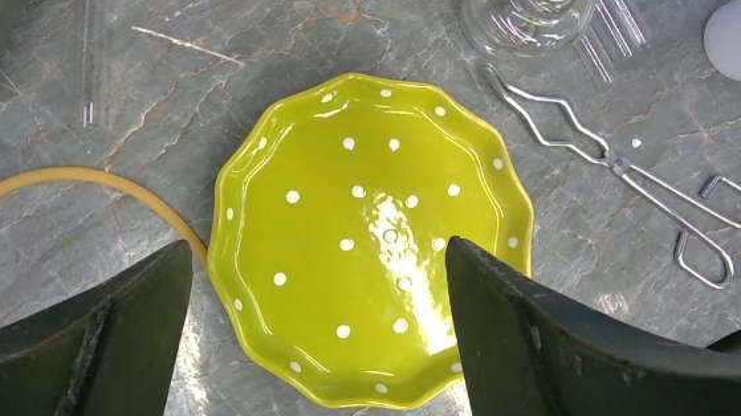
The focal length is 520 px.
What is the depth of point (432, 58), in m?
0.340
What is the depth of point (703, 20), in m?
0.377
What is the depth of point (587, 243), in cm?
34.9
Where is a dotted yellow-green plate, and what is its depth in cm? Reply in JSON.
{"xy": [345, 194], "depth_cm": 31.5}
